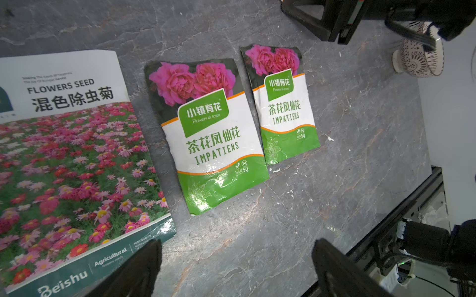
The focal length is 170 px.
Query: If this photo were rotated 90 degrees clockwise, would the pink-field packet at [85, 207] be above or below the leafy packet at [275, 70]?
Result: above
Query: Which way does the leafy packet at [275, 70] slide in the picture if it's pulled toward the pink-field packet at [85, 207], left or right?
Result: left
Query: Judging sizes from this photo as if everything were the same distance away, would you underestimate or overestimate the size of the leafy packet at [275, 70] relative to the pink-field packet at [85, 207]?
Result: underestimate
